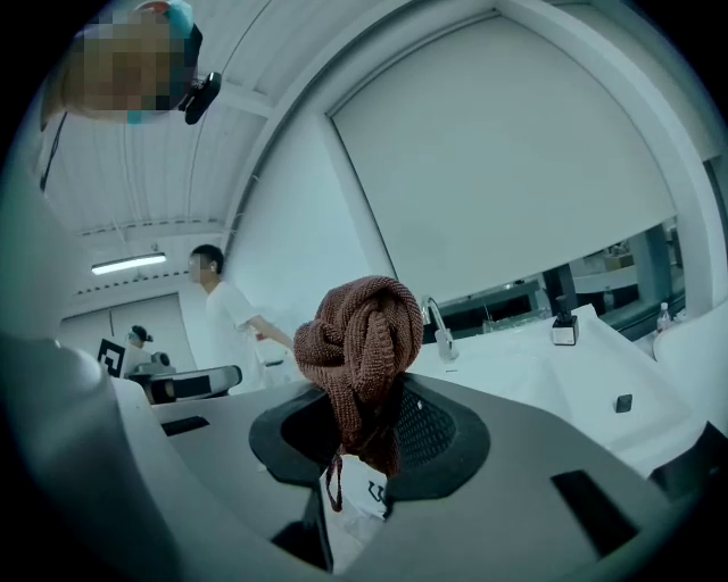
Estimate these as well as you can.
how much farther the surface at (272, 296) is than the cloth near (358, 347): 55.6 inches
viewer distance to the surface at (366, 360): 3.2 inches
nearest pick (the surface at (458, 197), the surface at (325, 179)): The surface at (458, 197)
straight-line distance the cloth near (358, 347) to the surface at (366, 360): 0.3 inches
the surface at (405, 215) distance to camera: 33.0 inches
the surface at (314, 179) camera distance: 37.4 inches
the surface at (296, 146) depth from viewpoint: 40.6 inches
